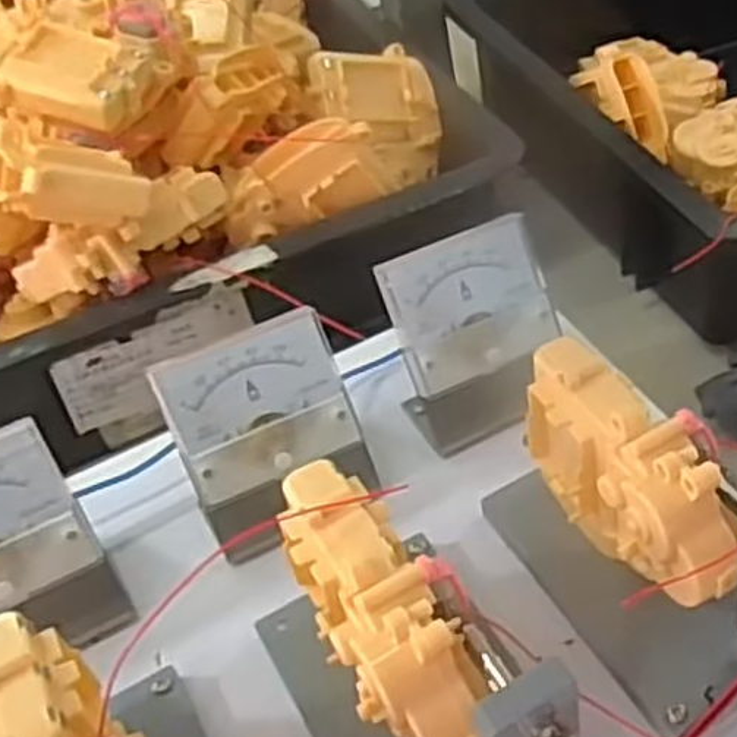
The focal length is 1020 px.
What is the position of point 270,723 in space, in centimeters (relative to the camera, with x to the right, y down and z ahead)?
(-3.2, 12.1, 35.7)

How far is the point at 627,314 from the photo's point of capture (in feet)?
1.821

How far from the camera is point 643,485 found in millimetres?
305

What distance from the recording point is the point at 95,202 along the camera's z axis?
46.6 cm

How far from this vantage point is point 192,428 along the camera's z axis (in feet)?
1.268

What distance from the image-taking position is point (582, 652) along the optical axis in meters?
0.354

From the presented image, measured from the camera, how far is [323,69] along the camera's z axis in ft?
1.857

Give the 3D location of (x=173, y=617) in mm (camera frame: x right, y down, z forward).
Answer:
(-69, 92, 394)

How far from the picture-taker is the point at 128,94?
0.505 m

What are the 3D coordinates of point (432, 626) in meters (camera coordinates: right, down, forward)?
(0.019, 0.071, 0.279)

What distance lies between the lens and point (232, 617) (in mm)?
394

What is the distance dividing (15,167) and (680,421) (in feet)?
0.962

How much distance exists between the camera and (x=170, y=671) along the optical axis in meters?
0.374

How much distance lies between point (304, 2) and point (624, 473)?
48.9cm

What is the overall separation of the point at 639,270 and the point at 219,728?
1.078 ft
